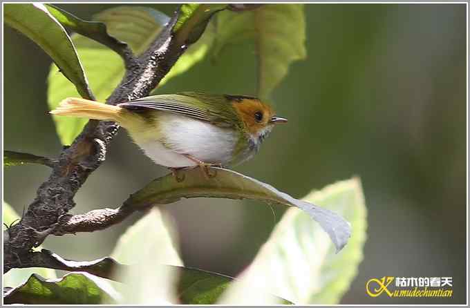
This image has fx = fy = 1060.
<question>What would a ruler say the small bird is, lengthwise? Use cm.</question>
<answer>11.5 cm</answer>
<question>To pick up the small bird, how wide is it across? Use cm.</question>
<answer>4.4 cm</answer>
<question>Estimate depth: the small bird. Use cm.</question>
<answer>52.4 cm</answer>
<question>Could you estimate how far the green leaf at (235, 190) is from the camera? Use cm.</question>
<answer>39.6 cm</answer>
